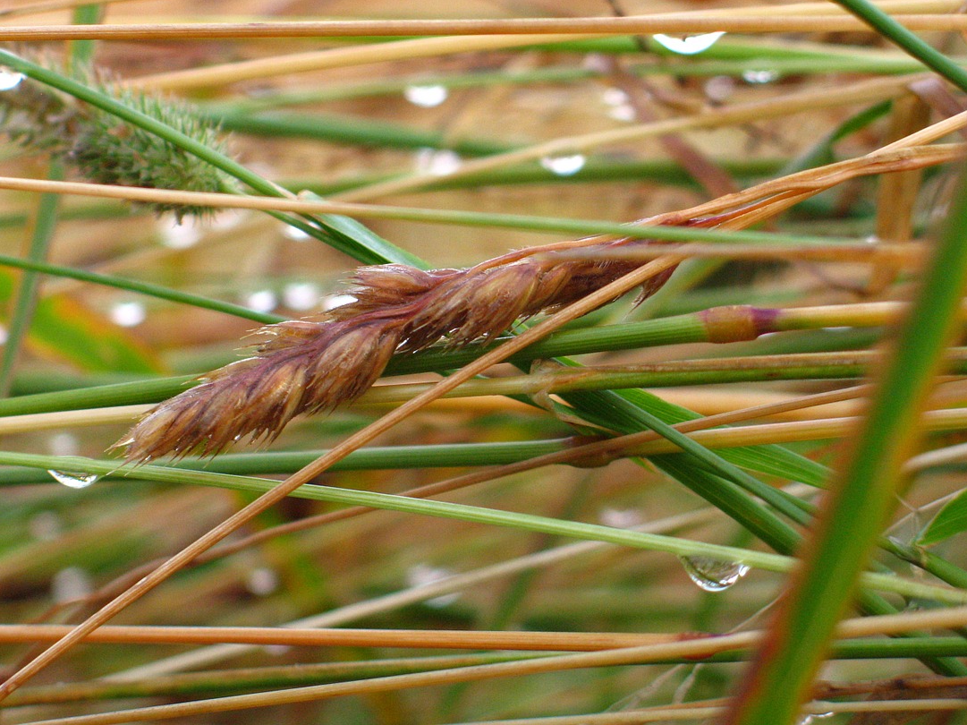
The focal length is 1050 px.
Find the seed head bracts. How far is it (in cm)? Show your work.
Pixel: (375, 338)
Opposite edges: (118, 443), (714, 218)
Size in the image = √((714 − 118)² + (443 − 218)²) = 637 px
Real size ≈ 3.5 cm
Depth = focal length × real size / size in the image = 1050 × 3.5 / 637 = 5.8 cm
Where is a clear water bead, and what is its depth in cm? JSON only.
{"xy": [713, 572], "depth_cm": 7.1}
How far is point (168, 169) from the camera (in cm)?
6.8
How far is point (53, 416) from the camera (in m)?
0.067
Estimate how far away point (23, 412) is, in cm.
6.5
